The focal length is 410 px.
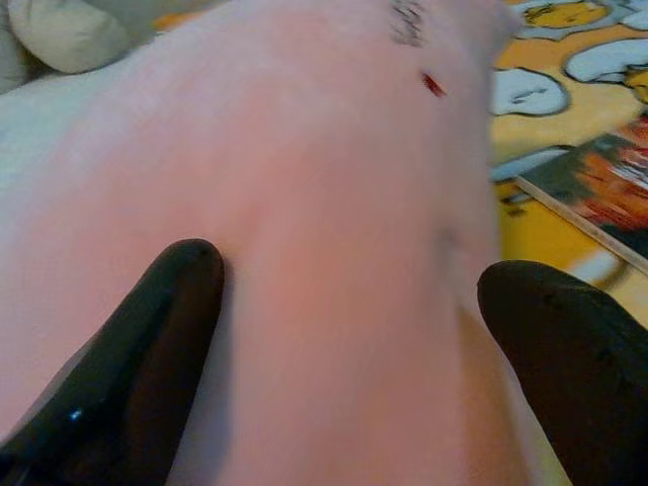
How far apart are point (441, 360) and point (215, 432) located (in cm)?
5.3

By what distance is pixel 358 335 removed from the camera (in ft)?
0.303

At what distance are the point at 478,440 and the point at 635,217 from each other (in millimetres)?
244

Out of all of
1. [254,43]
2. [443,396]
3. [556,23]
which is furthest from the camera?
[556,23]

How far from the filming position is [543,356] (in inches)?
3.18

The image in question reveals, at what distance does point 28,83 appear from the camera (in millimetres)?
877

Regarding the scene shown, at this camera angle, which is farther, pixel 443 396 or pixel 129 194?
pixel 129 194

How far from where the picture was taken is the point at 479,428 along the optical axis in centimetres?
9.4

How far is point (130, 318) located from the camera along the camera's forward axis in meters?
0.068

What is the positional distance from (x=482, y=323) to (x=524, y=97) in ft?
1.256

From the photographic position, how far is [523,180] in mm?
305

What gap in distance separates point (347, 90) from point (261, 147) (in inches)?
1.52

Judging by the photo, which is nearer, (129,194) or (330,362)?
(330,362)

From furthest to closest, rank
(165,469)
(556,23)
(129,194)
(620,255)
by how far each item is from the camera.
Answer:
(556,23) > (620,255) > (129,194) > (165,469)

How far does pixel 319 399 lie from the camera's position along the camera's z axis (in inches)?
3.23

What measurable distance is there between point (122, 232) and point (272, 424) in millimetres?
66

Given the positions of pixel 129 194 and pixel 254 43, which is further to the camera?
pixel 254 43

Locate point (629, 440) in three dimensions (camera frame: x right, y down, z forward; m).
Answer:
(0.045, 0.029, 0.060)

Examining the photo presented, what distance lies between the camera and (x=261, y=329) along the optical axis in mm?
88

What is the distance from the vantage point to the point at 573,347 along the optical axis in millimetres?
71

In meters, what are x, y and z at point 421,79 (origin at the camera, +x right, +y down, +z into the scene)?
(0.038, -0.062, 0.157)

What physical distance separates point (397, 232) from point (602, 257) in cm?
20.3

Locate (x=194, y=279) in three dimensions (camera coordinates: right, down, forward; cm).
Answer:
(-2.6, 0.8, 8.3)
